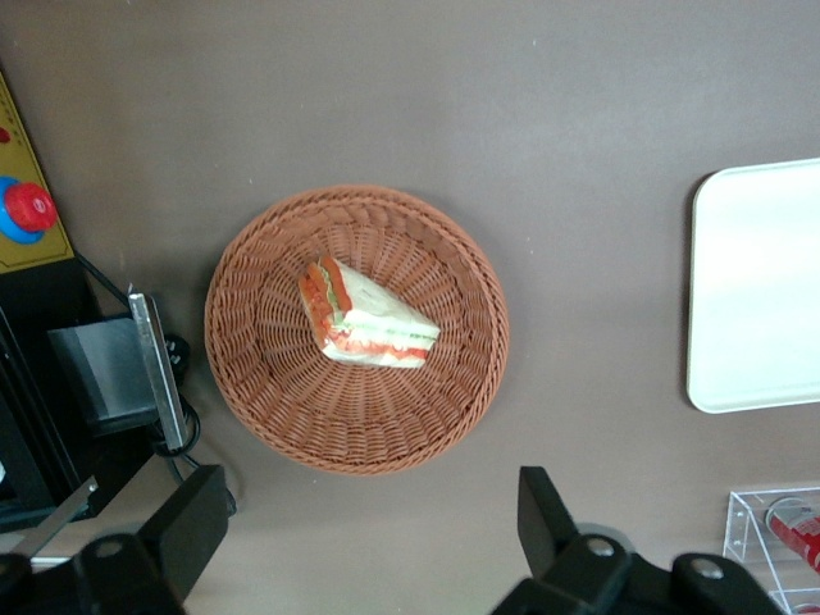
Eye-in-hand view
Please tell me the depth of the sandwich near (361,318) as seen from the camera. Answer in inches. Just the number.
15.7
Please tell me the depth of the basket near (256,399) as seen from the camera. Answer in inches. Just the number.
20.1
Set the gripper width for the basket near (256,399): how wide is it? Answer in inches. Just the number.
11.4
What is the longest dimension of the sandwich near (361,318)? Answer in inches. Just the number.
5.7
